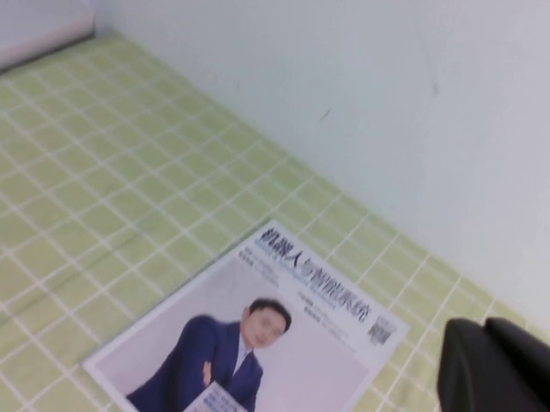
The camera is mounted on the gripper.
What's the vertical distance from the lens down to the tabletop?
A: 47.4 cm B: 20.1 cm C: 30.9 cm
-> A
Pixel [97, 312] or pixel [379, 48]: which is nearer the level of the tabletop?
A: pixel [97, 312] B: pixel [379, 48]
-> A
